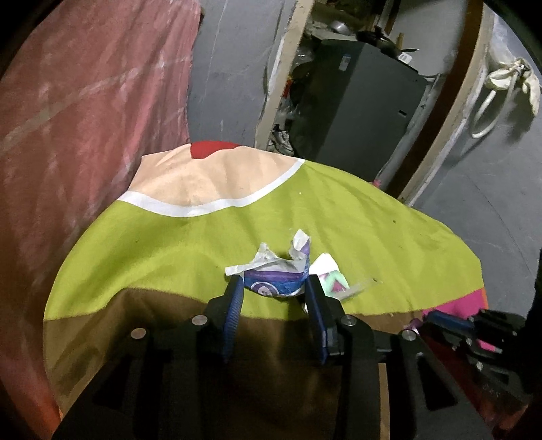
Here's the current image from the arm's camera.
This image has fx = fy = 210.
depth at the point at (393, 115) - 0.85m.
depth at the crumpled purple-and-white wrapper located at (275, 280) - 0.12m.
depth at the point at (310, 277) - 0.12m.
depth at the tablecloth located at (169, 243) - 0.12m.
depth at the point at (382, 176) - 1.05m.
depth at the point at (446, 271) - 0.18m.
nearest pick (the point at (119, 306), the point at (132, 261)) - The point at (119, 306).
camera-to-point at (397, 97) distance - 0.77m.
